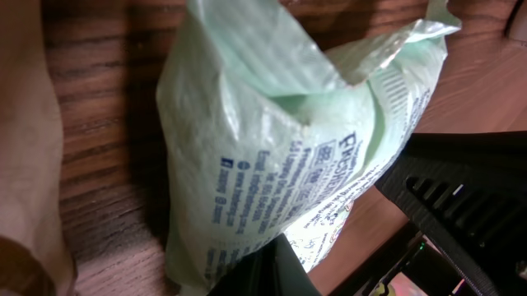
Q: how much do we shift the wrist sideways to center the fingers on the bag @ (290, 118)
I need it in mm. No need to be exact. Reply in plain English.
A: Probably 6 mm to the right.
Q: Determine the vertical component, in the gripper camera image, of the bag @ (290, 118)'s offset from the gripper's pointing line. I need it in mm. No need to be exact. Reply in plain English.
A: Estimate: 54 mm up.
Q: what depth is the bag @ (290, 118) at
I need it in mm. No need to be exact. Reply in plain English.
A: About 54 mm.
